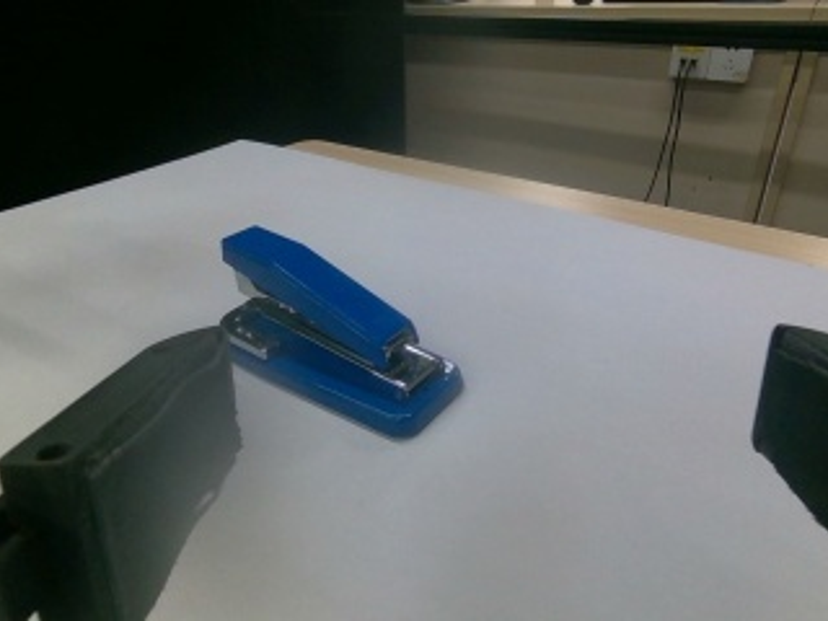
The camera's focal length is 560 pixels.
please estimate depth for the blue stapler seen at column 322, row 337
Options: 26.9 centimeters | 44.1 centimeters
26.9 centimeters
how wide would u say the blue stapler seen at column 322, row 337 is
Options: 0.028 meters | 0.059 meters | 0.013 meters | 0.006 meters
0.059 meters
